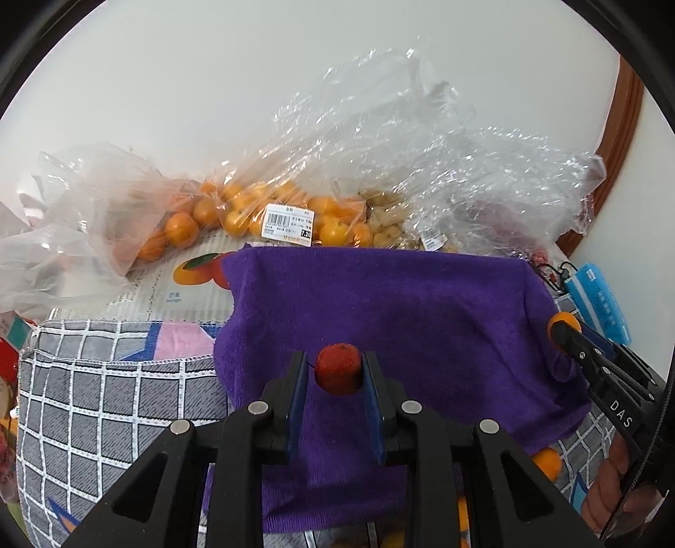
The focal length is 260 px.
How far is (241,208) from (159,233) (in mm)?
97

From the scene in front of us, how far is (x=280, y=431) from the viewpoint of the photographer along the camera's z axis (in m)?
0.069

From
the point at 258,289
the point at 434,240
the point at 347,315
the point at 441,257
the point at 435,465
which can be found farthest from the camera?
the point at 434,240

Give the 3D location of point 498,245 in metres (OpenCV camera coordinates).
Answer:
(0.208, -0.059, 0.276)

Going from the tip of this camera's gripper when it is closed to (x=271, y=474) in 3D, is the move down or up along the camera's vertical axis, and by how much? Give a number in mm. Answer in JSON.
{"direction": "down", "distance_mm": 67}

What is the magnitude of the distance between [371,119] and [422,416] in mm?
268

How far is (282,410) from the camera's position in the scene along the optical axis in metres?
0.074

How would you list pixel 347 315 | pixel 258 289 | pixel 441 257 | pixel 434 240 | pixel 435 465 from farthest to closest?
pixel 434 240 → pixel 441 257 → pixel 347 315 → pixel 258 289 → pixel 435 465

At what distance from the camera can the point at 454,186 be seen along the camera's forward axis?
23.8 cm

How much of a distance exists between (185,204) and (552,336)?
15.03 inches

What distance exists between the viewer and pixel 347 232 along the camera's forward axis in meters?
0.256

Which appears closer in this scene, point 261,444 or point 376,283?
point 261,444

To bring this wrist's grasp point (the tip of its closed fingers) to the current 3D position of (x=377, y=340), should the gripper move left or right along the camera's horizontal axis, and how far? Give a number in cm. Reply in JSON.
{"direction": "right", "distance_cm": 3.7}

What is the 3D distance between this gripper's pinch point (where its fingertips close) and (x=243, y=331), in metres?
0.070

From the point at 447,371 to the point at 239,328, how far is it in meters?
0.171

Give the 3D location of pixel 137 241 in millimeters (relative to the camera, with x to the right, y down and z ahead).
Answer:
(-158, -41, 163)

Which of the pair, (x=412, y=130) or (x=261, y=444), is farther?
(x=412, y=130)

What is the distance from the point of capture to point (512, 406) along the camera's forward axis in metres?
0.182

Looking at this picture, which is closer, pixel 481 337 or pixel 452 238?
pixel 481 337

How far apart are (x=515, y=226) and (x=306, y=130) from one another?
252mm

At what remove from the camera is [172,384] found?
0.541 ft

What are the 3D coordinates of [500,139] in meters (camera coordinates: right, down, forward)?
(0.167, -0.154, 0.185)

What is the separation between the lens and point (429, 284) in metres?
0.254

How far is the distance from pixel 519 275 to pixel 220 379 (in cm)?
33.5

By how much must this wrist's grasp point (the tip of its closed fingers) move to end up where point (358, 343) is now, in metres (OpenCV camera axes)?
(0.021, 0.006, 0.077)

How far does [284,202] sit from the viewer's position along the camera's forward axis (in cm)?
25.7

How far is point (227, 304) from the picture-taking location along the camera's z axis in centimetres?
21.8
